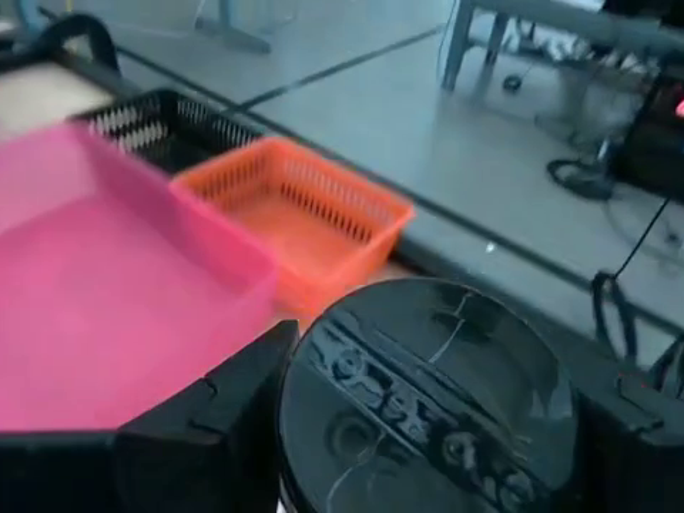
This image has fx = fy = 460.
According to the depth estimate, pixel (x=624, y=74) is 2.24 m from the camera.
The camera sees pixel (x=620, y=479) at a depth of 0.06 m.
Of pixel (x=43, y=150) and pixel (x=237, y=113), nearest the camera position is pixel (x=43, y=150).
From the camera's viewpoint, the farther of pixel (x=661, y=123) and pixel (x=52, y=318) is pixel (x=661, y=123).
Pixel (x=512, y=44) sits 2.89 m from the camera.
